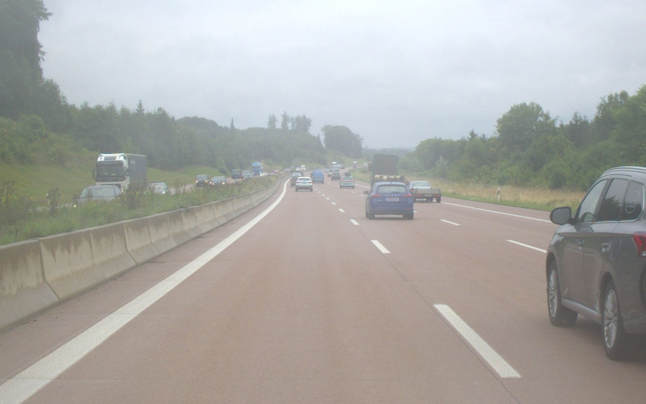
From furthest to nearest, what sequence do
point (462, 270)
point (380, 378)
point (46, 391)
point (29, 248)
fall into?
1. point (462, 270)
2. point (29, 248)
3. point (380, 378)
4. point (46, 391)

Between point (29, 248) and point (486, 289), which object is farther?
point (486, 289)

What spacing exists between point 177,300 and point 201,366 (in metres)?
5.94

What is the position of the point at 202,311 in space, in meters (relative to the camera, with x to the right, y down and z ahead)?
(-1.40, 1.26, 15.55)

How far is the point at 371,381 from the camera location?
10130mm

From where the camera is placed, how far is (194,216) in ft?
109

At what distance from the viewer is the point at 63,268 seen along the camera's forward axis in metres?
16.6

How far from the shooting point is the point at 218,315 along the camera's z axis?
14909 millimetres

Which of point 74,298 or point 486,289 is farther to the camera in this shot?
point 486,289

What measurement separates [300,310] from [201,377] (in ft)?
18.1

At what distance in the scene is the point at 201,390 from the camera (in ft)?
32.0

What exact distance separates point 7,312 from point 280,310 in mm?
3571

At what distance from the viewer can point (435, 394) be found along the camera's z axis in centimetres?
960

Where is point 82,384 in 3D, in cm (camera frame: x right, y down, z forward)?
(-180, 135, 1003)

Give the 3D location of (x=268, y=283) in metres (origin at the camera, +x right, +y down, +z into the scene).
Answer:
(-0.78, 1.18, 19.36)

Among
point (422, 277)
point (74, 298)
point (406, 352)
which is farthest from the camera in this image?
point (422, 277)

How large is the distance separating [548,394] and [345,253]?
17.7 m

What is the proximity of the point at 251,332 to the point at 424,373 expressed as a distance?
125 inches

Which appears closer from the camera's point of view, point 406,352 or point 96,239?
point 406,352

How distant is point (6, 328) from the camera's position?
42.2 feet

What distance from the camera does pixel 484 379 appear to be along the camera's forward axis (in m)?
10.3

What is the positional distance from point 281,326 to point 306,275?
7.25 m

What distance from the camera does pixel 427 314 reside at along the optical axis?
15.2m
